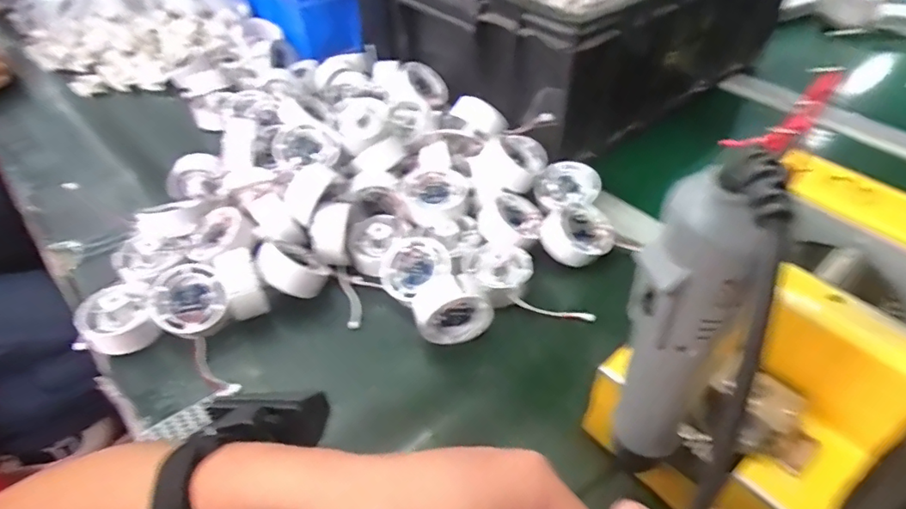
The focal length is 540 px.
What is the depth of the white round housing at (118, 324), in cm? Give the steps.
Opposite edges: (78, 331), (143, 296)
True size: about 5.8 cm
Apparent size = sqrt((143 - 78)^2 + (331 - 296)^2) = 74 px
Distance from the camera = focal length * true size / apparent size = 540 * 5.8 / 74 = 42.3 cm
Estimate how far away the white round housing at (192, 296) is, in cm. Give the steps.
Opposite edges: (146, 302), (228, 302)
True size: about 6.4 cm
Apparent size = 228 - 146 = 82 px
Distance from the camera = focal length * true size / apparent size = 540 * 6.4 / 82 = 42.1 cm
